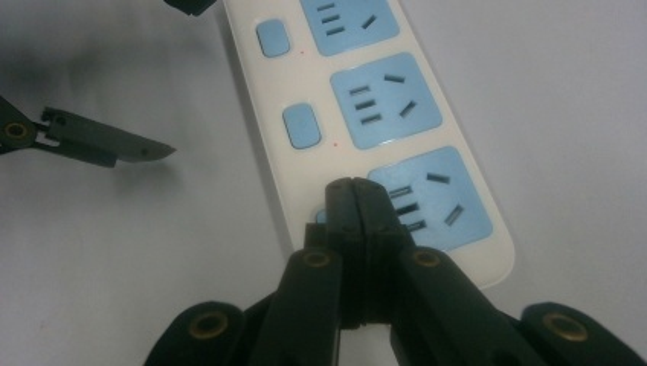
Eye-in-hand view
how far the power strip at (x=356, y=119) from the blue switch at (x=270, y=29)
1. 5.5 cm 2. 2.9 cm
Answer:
1.
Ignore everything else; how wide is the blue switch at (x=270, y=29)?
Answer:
1.1 cm
